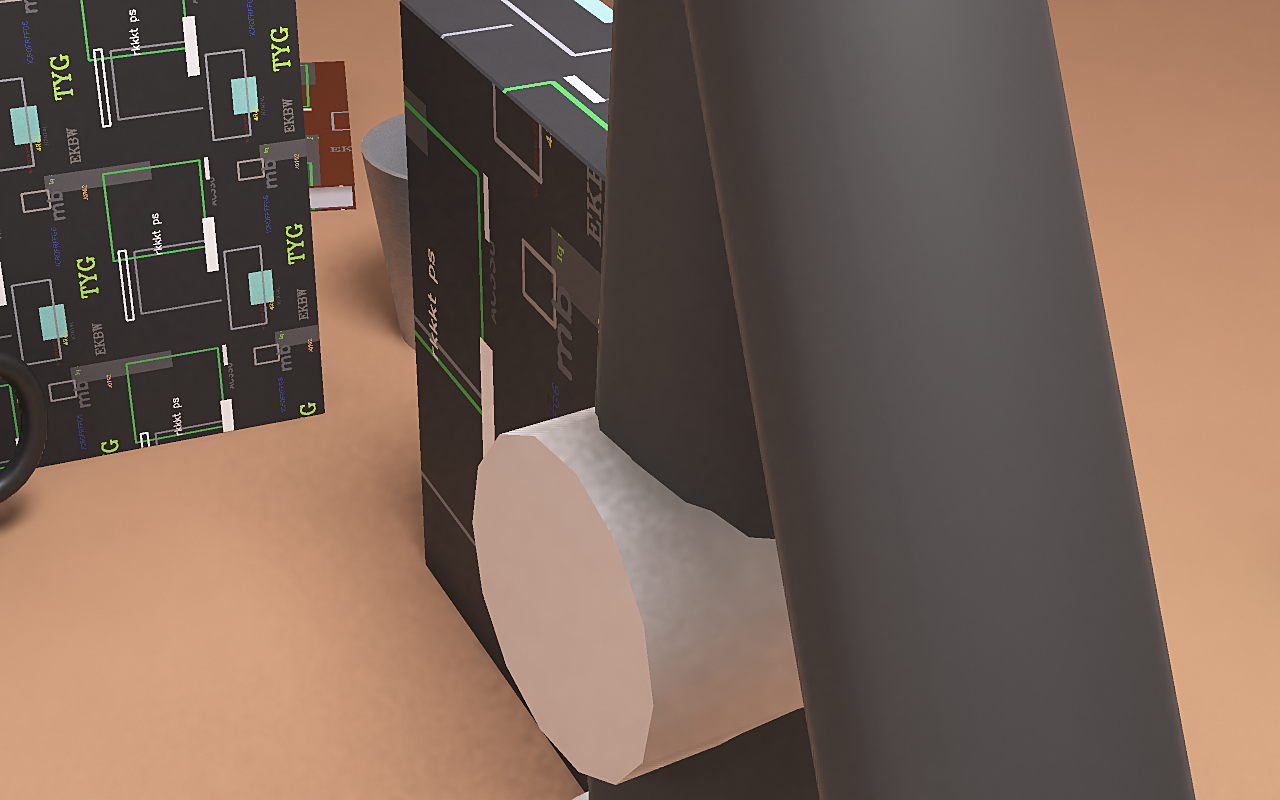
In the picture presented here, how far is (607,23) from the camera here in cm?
67.3

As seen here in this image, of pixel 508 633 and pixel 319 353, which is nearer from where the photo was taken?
pixel 508 633

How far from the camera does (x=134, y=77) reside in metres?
0.80

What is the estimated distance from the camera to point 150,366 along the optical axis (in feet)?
2.81

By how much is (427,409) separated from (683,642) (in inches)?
11.29

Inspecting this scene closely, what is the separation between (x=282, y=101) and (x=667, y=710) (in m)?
0.41

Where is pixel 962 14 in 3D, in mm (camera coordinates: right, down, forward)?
(58, -69, 383)

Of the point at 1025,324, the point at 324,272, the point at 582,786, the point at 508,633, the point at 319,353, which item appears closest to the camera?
the point at 1025,324

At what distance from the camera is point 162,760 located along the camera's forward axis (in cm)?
70.1

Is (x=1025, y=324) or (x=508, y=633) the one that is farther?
(x=508, y=633)

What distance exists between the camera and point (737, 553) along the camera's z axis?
1.626 feet

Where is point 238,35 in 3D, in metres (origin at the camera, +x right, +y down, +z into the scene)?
(-0.152, -0.138, 0.805)

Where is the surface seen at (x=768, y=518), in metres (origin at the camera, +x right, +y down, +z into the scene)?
(0.030, 0.028, 0.496)

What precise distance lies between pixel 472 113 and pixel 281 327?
247 millimetres

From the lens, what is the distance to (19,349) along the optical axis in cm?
83.0

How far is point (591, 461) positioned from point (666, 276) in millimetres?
54

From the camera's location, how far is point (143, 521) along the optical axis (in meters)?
0.82

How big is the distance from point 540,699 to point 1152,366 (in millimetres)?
480

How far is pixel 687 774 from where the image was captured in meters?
0.54

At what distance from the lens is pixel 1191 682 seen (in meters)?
0.74

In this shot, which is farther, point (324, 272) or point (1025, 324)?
point (324, 272)

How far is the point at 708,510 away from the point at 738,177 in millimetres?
118

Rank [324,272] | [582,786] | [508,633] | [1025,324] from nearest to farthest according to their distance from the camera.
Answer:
[1025,324] → [508,633] → [582,786] → [324,272]
